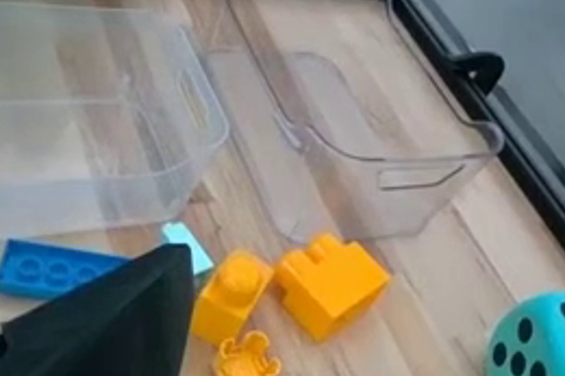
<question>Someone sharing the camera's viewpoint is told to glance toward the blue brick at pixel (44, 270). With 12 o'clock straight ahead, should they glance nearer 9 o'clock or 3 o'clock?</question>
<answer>9 o'clock</answer>
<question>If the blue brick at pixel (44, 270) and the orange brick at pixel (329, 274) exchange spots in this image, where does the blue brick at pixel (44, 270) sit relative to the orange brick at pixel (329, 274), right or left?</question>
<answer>right</answer>
